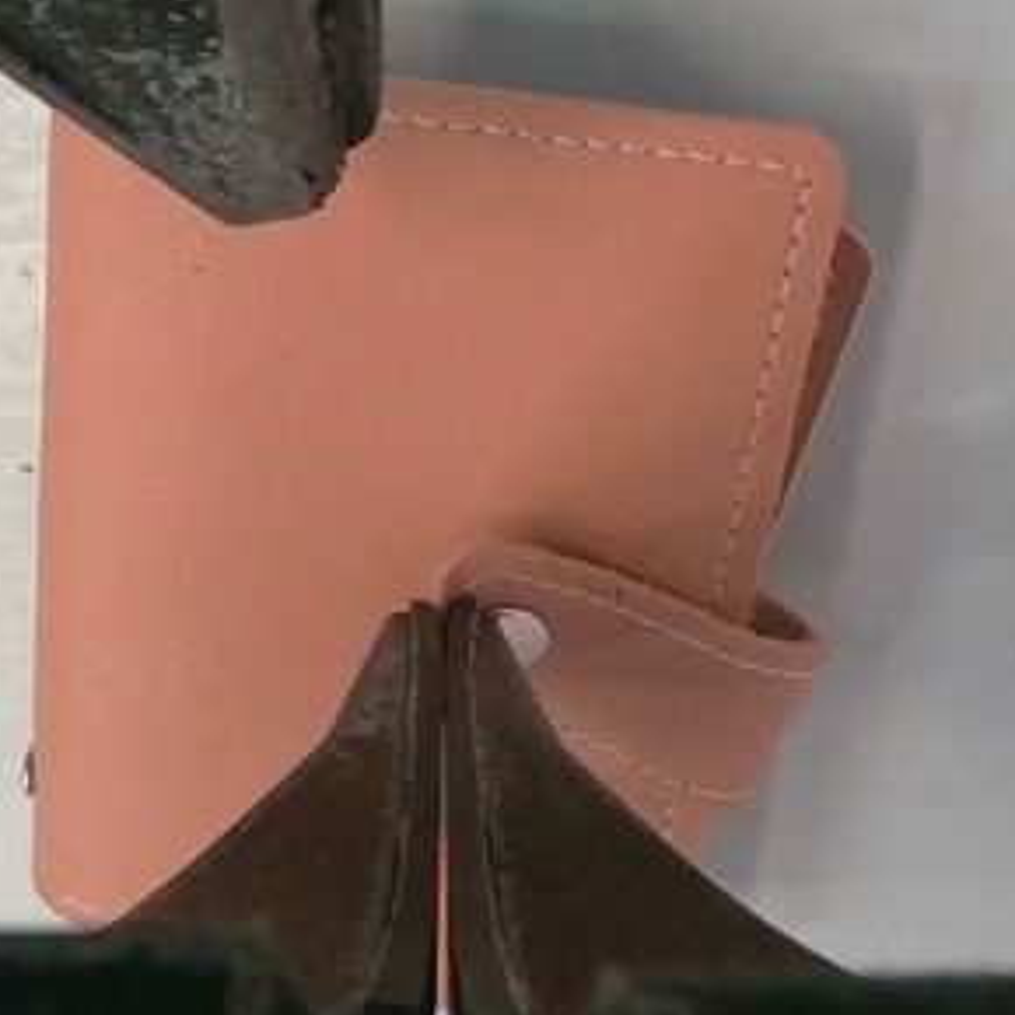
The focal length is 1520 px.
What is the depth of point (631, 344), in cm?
13.8
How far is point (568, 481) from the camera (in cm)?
14.6
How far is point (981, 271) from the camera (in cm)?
14.5
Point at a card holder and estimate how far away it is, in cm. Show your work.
Pixel: (463, 386)
Opposite edges: (39, 494), (773, 520)
Size in pixels = sqrt((773 - 39)^2 + (520 - 494)^2) = 734 px
Physical size: about 7.6 cm
Depth = focal length * physical size / size in pixels = 1520 * 7.6 / 734 = 15.7 cm
